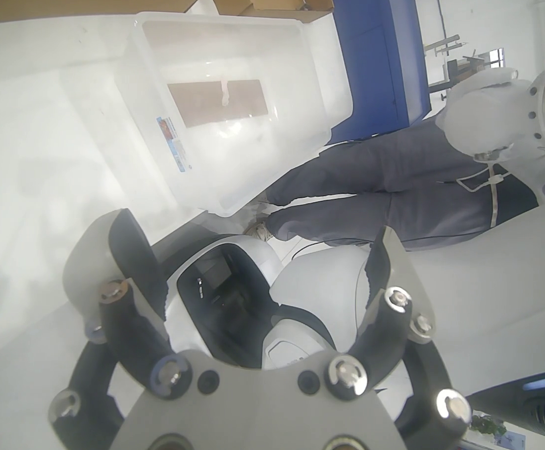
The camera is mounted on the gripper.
[request] Where along the depth axis is point (257, 102), counting from the camera? I need it in m.
[reply] 0.427 m
[request] Estimate the distance between the camera and the bin at (154, 120). I need it in m.
[reply] 0.239 m
[request] Estimate depth: the brown card at (217, 102). I need it in m.
[reply] 0.360 m
[request] Distance from camera: which is greater, point (245, 276) or point (58, 52)?
[reply] point (245, 276)
[request] whether point (223, 347) is farther from the viewer than point (164, 97)
Yes or no?
[reply] yes
[request] Looking at this photo, what's the depth of point (282, 82)? I need it in m.
[reply] 0.482 m
[request] How far does the camera sit from point (111, 197)? I need it in m.
[reply] 0.250 m
